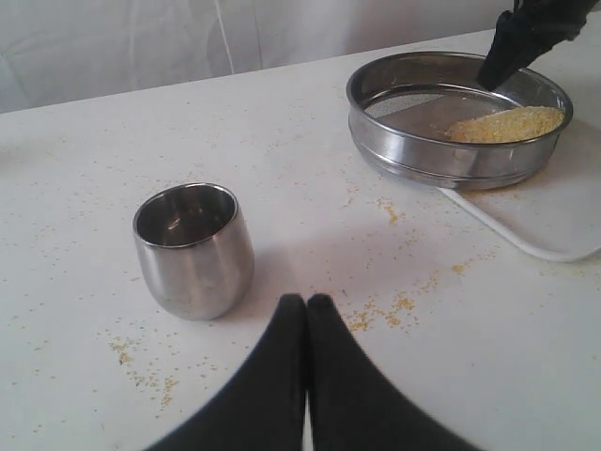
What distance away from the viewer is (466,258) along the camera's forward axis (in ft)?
1.127

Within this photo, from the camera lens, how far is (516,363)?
0.893ft

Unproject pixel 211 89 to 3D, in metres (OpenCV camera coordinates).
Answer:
(-0.122, -0.161, 0.647)

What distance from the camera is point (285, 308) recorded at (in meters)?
0.106

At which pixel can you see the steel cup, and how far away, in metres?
[192, 249], 0.263 metres

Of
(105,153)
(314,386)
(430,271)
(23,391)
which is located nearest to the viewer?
(314,386)

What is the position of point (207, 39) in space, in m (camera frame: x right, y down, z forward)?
(-0.140, -0.253, 0.711)

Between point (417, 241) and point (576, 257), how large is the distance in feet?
0.360

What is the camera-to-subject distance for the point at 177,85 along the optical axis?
26.60 inches

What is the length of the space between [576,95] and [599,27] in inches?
11.60

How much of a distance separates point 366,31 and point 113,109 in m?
0.411

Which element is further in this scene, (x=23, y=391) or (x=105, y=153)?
(x=105, y=153)

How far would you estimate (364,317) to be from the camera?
30.5 centimetres

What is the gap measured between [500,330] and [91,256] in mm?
307

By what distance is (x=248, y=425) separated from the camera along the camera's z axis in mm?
65

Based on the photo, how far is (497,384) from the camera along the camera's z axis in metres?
0.262

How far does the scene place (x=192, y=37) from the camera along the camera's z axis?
2.312 feet

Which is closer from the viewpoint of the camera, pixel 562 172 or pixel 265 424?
pixel 265 424
